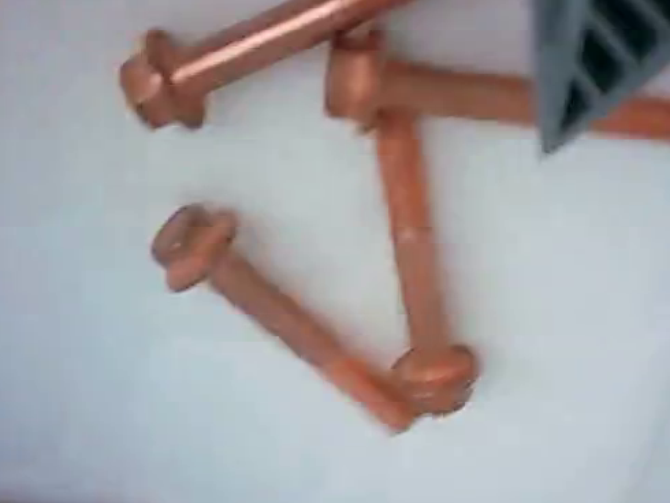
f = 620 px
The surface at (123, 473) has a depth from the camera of 21.0 cm.
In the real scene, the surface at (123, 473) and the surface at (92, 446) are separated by 1.4 cm, point to point.
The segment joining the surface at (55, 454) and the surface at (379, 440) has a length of 11.1 cm.
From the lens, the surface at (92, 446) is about 20.8 cm away.
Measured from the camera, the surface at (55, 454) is 20.8 cm away.
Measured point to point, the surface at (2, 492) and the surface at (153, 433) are 5.5 cm apart.
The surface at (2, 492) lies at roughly 20.6 cm from the camera.
